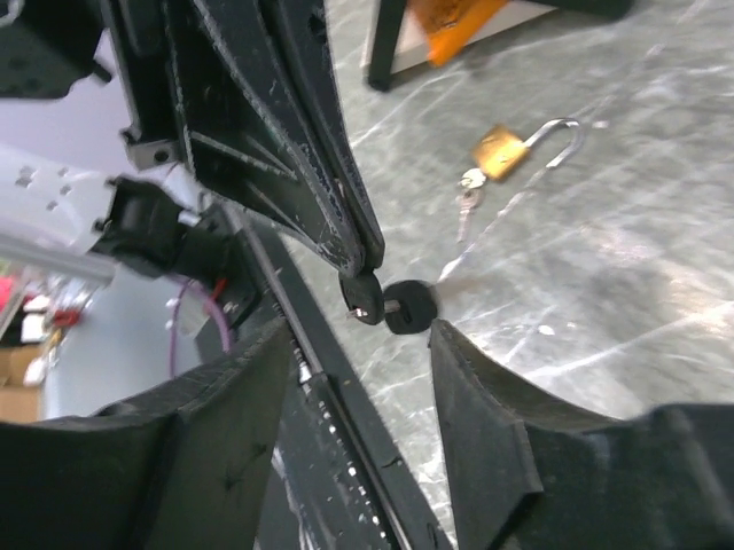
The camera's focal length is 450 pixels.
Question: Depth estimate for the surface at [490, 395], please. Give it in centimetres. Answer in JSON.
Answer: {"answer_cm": 8.4}

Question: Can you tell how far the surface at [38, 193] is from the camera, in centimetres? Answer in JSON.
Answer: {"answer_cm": 38.5}

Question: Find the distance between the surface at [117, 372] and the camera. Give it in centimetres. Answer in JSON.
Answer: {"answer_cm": 65.1}

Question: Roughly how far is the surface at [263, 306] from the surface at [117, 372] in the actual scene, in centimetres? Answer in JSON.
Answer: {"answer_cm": 33.1}

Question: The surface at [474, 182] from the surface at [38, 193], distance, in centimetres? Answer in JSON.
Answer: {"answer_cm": 36.9}

